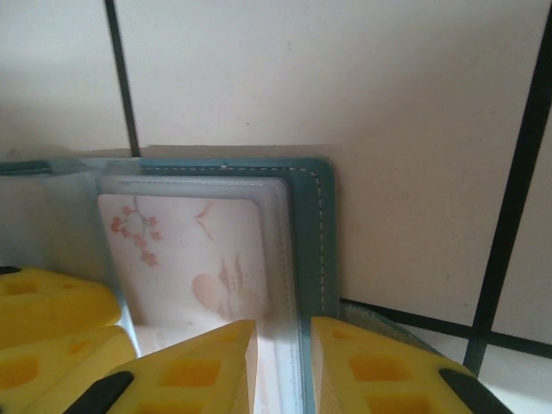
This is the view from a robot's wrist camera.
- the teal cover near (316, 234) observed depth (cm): 9
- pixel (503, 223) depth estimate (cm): 7
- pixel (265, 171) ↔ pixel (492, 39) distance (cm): 5
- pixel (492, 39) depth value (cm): 6
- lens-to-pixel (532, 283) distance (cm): 7
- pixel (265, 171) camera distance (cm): 9
